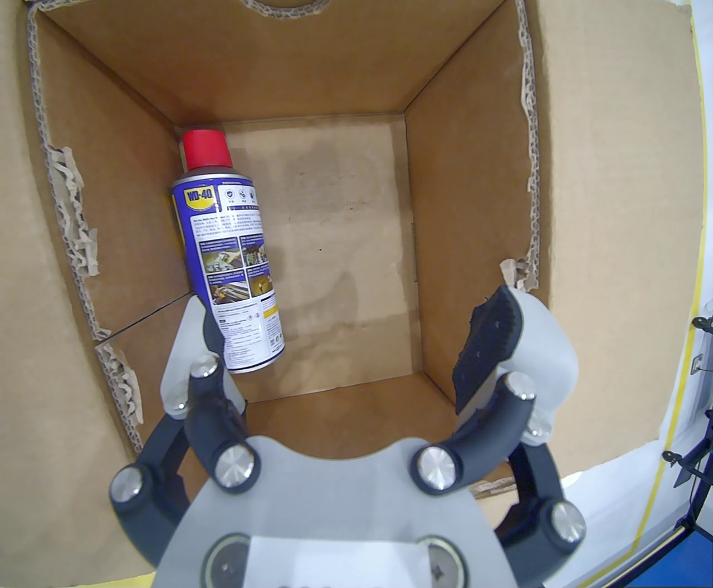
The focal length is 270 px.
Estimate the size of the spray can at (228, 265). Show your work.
Physical size ≈ 19.2 cm
Edge pixels: (199, 130), (251, 371)
Size in the image = sqrt((251 - 199)^2 + (371 - 130)^2) = 247 px
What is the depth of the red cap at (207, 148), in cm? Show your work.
Physical size ≈ 3.1 cm
Edge pixels: (184, 150), (227, 147)
Size in the image = sqrt((227 - 184)^2 + (150 - 147)^2) = 43 px
Depth = focal length * physical size / size in the image = 270 * 3.1 / 43 = 19.5 cm
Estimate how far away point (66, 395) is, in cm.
11.1
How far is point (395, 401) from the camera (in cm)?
27.2
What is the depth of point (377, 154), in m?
0.264
